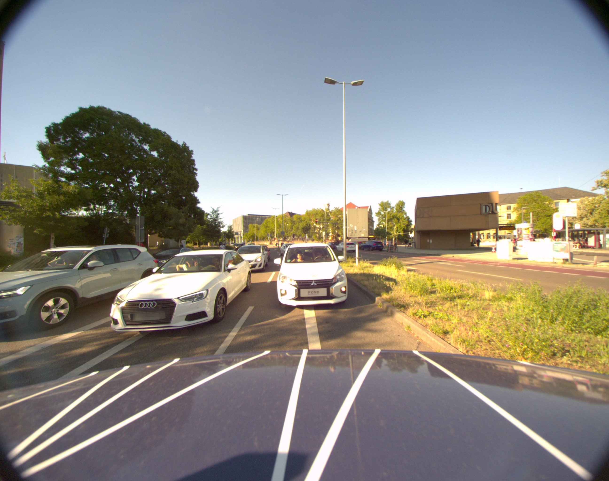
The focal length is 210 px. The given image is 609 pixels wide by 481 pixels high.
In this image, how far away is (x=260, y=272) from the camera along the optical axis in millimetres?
11351

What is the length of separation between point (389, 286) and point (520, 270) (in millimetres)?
8935

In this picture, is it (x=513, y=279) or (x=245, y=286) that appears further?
(x=513, y=279)

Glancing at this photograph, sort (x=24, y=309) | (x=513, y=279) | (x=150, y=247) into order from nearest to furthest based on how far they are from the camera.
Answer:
(x=24, y=309) < (x=513, y=279) < (x=150, y=247)

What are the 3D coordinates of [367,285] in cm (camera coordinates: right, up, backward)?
(216, -146, -743)

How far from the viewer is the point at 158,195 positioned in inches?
1090

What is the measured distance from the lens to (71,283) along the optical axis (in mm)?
4595

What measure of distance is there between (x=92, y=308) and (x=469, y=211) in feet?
117

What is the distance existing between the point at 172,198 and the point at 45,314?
30.5 metres

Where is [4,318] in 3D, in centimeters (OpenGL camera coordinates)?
(-506, -126, -359)

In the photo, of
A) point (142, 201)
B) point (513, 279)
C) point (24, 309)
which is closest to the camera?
point (24, 309)

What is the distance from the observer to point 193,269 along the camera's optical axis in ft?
18.0

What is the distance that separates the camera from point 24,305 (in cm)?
378

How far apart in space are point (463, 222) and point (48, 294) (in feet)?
117

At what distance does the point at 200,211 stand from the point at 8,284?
32.5 meters

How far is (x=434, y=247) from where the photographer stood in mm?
32857

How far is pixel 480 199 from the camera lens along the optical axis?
27.5 metres

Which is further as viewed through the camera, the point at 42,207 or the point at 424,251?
the point at 424,251

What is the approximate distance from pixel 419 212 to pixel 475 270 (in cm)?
2157

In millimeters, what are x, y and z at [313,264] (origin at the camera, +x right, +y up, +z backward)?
(232, -640, -6418)

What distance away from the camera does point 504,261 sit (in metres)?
14.6

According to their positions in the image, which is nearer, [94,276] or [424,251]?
[94,276]

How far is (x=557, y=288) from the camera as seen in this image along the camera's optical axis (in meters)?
7.11
